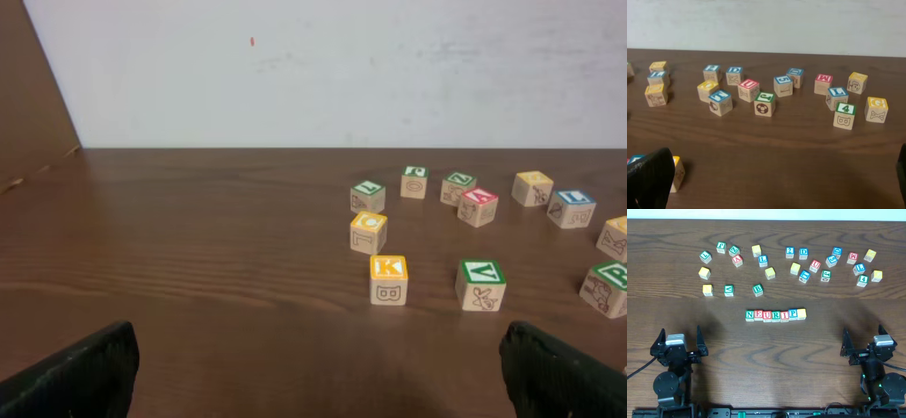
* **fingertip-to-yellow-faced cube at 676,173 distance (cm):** 4
